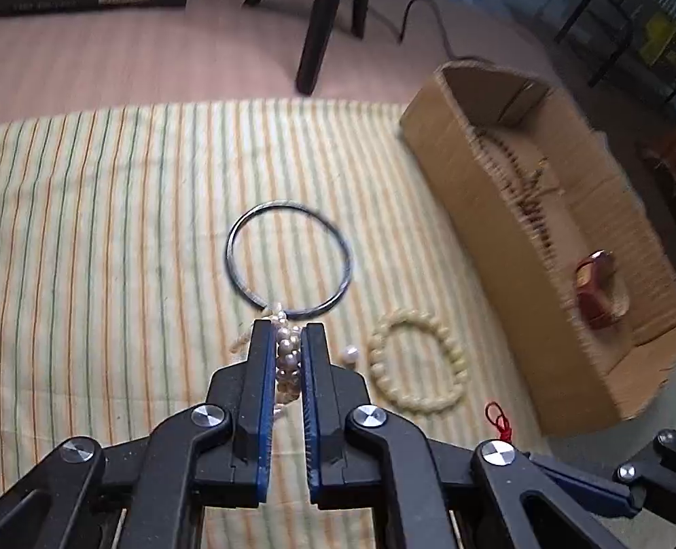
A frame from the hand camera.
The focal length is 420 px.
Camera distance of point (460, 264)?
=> around 0.27 meters
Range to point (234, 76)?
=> around 0.28 meters
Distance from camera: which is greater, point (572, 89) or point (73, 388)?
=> point (572, 89)
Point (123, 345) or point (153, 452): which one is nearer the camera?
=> point (153, 452)
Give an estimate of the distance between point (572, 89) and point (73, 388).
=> around 1.77 meters
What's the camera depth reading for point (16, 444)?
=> around 0.14 meters
